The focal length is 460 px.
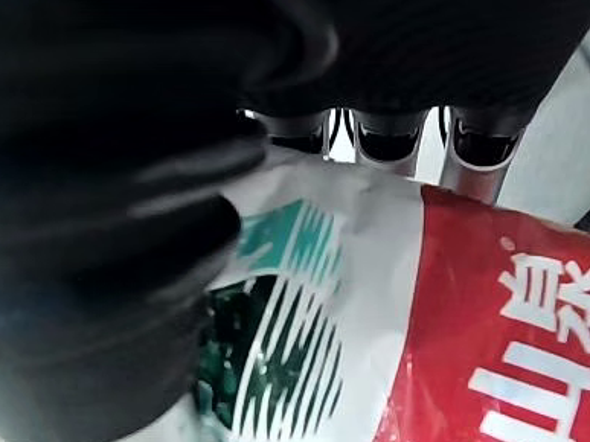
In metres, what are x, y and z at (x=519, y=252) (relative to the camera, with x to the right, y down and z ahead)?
(0.043, 0.006, 0.084)

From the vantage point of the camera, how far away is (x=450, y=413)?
7.3 cm

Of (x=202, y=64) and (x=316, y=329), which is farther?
(x=316, y=329)

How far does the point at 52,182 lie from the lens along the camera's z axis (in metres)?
0.046

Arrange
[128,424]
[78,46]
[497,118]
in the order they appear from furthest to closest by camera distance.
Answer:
[497,118], [128,424], [78,46]

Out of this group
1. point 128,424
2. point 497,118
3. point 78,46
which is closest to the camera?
point 78,46

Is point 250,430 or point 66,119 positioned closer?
point 66,119

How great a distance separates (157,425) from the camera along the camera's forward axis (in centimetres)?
6.8

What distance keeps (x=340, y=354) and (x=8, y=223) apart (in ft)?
0.171

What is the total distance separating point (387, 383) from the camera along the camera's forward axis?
75mm

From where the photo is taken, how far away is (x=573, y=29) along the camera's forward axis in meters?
0.061

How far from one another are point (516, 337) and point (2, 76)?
78 mm

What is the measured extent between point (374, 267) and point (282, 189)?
0.079ft

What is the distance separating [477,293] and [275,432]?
1.75 inches

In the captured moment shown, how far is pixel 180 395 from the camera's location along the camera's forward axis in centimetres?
6.9

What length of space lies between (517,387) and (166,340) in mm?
57

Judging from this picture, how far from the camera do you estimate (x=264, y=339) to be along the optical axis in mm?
82

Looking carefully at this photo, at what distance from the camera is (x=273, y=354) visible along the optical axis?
0.266ft

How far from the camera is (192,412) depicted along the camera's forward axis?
0.249ft

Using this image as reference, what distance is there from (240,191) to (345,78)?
3.3 centimetres

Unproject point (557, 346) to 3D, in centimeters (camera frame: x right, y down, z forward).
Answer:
(4.6, 2.2, 7.4)

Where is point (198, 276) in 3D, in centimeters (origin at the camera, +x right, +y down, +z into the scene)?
(-1.2, 0.7, 5.9)

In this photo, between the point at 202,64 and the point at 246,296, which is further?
the point at 246,296
